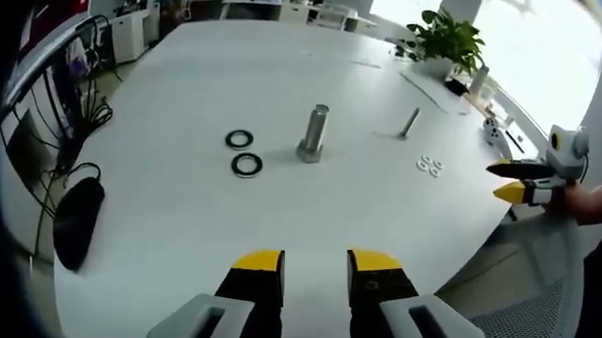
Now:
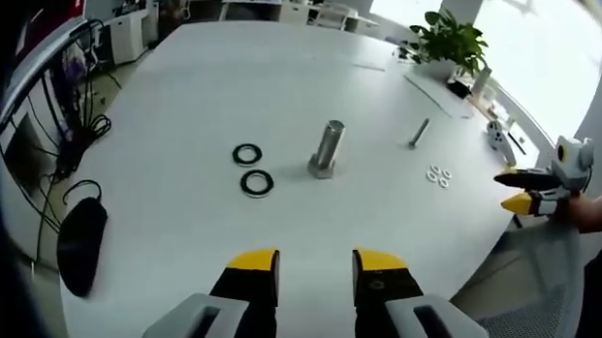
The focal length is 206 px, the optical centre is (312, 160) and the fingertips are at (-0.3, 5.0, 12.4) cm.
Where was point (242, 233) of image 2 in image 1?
[231, 212]
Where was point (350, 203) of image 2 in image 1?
[337, 187]
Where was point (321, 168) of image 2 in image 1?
[309, 152]
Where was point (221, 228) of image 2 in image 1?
[211, 206]
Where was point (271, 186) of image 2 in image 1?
[260, 168]
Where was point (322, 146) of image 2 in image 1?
[310, 131]
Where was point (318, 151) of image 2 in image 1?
[306, 136]
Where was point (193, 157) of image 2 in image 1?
[188, 142]
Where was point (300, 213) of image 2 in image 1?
[287, 194]
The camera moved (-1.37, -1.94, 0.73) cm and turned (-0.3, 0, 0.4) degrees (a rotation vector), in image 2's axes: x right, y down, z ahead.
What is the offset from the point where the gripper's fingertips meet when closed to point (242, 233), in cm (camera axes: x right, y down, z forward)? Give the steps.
In image 1: (231, 212)
Lens distortion: too large to triangulate
Depth ≈ 17.3 cm
Right of the camera ≈ -6.4 cm
Down from the camera ≈ 6.8 cm
From the fingertips = (right, down, depth) - fingertips = (-6.4, 6.8, 17.3) - (-0.3, 5.0, 12.4) = (-6.1, 1.8, 4.9) cm
Would the fingertips close on that exact spot? no
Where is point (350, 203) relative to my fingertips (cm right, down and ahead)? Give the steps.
In image 1: (337, 187)
Lens distortion: too large to triangulate
Depth ≈ 22.3 cm
Right of the camera ≈ 4.3 cm
Down from the camera ≈ 4.9 cm
From the fingertips = (right, down, depth) - fingertips = (4.3, 4.9, 22.3) - (-0.3, 5.0, 12.4) = (4.6, -0.1, 9.9) cm
Would the fingertips close on that exact spot? no
